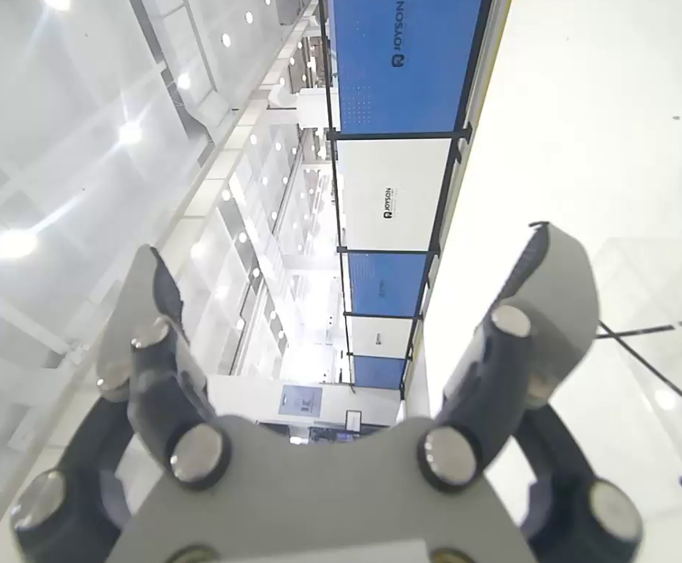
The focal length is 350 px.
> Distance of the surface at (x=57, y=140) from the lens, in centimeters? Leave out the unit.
330.6
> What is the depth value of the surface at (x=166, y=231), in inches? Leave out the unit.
207.6
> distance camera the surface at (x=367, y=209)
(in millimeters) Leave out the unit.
3138
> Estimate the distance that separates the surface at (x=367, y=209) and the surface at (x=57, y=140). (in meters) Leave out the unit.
3.520
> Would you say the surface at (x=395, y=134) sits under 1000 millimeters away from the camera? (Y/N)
N
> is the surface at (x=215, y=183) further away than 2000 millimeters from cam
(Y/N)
Y
